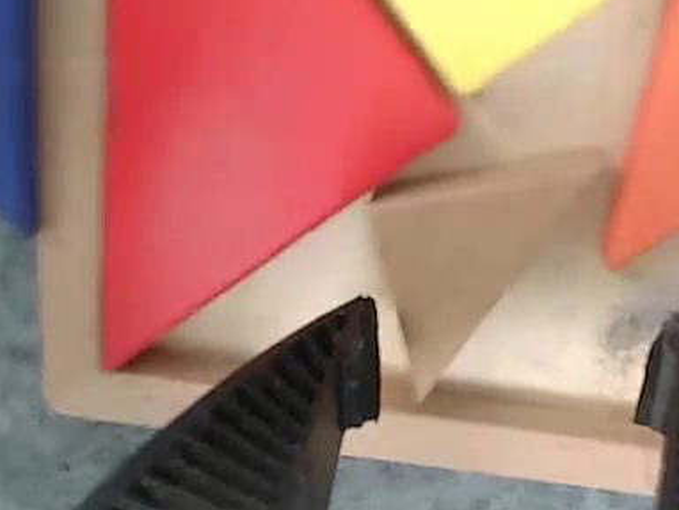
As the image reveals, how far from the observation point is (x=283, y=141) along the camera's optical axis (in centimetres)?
12.7

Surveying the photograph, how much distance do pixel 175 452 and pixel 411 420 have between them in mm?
55

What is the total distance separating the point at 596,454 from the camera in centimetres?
13.6

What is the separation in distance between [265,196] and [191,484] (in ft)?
0.17

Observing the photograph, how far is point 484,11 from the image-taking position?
0.11 meters

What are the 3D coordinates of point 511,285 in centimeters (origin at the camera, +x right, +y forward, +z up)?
(2.8, 13.2, -0.5)

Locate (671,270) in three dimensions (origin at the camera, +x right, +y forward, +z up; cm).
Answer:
(5.4, 12.8, -0.3)

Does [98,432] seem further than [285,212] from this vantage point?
Yes

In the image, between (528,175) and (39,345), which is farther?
(39,345)

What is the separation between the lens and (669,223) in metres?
0.12

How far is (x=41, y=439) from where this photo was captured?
16.5cm

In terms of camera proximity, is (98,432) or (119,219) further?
(98,432)

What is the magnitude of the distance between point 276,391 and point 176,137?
0.05 meters

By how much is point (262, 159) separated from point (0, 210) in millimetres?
41

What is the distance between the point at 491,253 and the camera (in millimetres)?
130

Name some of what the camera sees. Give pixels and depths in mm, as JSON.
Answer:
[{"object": "large red triangle", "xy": [249, 75], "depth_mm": 124}, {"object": "small plain wooden triangle", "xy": [470, 242], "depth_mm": 130}]

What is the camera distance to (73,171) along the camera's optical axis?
13.5 cm

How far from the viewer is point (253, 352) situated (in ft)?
0.49
